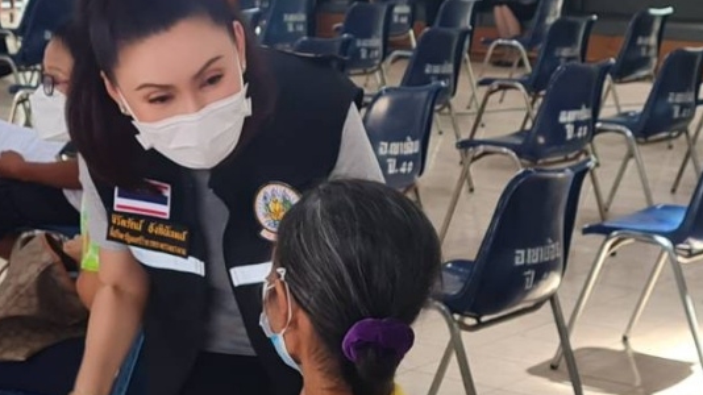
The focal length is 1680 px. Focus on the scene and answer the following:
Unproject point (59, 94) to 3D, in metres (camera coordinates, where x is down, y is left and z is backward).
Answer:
(-0.29, 0.81, -4.70)

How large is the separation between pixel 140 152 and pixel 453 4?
906 centimetres

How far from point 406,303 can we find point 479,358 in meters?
3.63

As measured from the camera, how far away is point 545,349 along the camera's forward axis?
5475 millimetres

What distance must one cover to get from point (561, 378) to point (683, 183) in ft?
12.6

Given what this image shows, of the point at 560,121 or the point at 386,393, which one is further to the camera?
the point at 560,121

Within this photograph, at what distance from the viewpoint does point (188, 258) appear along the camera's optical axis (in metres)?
2.50

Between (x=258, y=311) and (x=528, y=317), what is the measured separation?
3476 mm

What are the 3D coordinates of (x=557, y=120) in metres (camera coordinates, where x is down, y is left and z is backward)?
(-0.30, -0.82, -6.76)

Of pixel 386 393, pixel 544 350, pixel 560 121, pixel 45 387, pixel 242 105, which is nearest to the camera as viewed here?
pixel 386 393

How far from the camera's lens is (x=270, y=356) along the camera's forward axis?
251cm

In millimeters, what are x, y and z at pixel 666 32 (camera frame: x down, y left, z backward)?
(-1327, -2542, -13786)

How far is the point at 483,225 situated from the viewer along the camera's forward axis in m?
7.32

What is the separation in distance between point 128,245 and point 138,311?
0.11 meters

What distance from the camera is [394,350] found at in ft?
5.62

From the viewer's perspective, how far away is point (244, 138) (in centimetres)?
245

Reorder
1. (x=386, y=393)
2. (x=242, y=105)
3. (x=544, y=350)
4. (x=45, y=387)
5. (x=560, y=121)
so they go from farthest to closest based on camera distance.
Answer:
(x=560, y=121) → (x=544, y=350) → (x=45, y=387) → (x=242, y=105) → (x=386, y=393)

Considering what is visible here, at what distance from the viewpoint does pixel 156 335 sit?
2.60m

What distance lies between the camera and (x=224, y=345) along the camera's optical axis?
2.56 meters

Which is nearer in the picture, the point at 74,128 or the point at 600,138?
the point at 74,128

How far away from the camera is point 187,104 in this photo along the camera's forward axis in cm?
237

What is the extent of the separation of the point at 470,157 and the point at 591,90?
0.56 metres

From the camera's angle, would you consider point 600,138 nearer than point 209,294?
No
